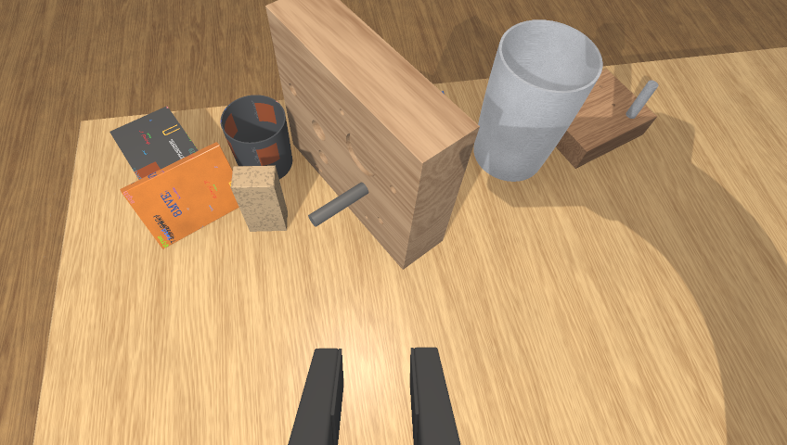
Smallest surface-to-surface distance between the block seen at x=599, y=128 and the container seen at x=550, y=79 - 1.4 cm
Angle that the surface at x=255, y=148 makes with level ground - 89 degrees
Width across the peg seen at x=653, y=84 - 1.2 cm
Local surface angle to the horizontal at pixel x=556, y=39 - 90 degrees
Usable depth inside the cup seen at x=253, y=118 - 7.3 cm
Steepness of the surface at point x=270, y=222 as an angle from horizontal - 90 degrees
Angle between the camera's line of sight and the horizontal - 61 degrees
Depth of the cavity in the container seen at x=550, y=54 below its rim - 15.0 cm
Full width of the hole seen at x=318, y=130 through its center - 2.4 cm
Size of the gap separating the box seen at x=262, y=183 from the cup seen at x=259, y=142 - 3.7 cm
